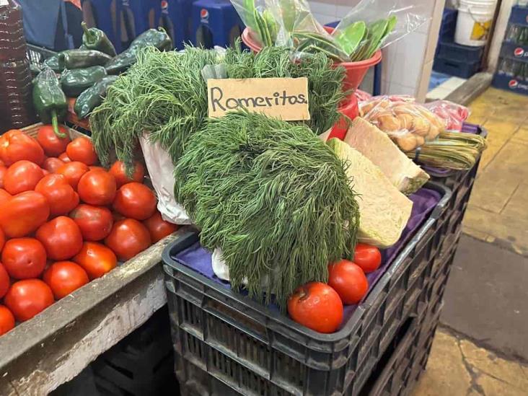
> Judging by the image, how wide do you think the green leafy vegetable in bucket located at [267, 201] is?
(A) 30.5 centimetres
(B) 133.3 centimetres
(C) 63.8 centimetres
A
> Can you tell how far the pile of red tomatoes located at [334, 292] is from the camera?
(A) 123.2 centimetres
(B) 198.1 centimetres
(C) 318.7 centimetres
A
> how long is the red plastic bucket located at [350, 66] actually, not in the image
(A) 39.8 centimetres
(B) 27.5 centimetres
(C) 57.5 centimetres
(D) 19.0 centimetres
B
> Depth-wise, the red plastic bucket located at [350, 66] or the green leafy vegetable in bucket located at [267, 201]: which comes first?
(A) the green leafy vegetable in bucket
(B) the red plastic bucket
A
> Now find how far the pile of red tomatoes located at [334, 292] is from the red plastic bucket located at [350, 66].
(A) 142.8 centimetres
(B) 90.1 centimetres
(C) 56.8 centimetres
C
